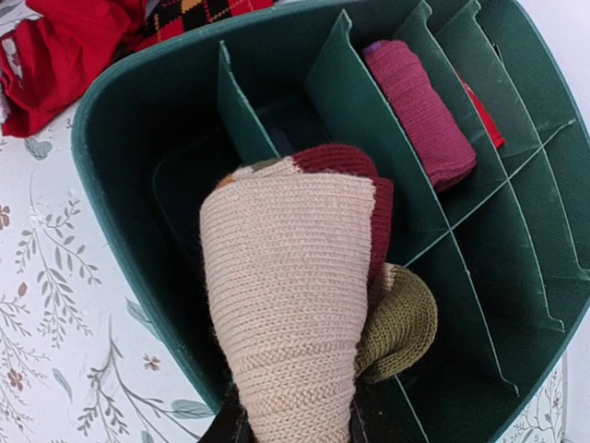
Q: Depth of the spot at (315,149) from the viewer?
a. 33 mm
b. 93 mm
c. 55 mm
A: b
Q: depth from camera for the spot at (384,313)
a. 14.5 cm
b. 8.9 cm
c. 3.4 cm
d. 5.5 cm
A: b
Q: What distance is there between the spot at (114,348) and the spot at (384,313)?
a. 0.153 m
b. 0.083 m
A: a
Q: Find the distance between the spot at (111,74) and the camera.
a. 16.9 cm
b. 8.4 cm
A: b
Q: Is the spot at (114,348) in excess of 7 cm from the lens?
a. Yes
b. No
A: a
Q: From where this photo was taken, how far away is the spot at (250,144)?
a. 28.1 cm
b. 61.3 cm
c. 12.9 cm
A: c
